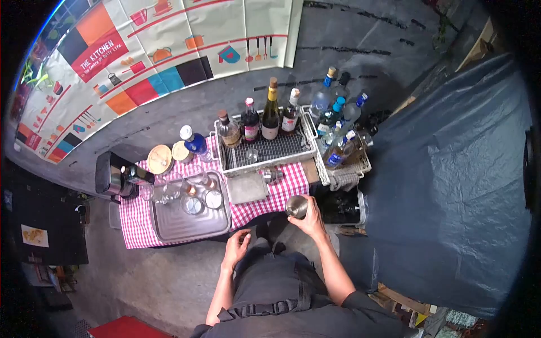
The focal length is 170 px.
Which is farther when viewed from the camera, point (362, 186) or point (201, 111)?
point (362, 186)

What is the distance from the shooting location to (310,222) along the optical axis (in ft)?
1.70

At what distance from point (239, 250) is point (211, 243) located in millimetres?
1095

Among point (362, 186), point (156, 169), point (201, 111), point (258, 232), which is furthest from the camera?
point (258, 232)

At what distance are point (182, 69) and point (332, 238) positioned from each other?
1.59m

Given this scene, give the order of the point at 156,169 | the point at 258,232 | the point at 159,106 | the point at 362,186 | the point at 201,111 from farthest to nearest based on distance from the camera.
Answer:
the point at 258,232 > the point at 362,186 > the point at 156,169 > the point at 201,111 > the point at 159,106

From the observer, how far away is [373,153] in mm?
771

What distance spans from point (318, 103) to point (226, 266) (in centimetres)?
71.9

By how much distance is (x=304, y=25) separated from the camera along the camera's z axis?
0.38 metres

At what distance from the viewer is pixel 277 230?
1389mm

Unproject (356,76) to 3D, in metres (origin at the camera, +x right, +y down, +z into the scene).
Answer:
(0.402, -0.439, 0.662)

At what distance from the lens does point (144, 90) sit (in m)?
0.44

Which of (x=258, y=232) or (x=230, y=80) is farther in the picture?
(x=258, y=232)

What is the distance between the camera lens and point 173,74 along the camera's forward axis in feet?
1.41

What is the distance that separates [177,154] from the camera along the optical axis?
75.0 centimetres

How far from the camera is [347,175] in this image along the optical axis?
0.68 metres

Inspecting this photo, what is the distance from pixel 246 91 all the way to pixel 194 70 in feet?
0.77

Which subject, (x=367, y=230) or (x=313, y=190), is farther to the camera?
(x=367, y=230)

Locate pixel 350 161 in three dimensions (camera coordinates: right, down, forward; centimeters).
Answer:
(37.7, -3.9, 77.1)

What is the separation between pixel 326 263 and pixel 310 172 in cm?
42.5

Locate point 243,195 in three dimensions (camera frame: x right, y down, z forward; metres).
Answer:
(-0.116, 0.108, 0.715)

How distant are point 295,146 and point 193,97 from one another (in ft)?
1.64

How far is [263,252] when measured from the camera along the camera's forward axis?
0.70m
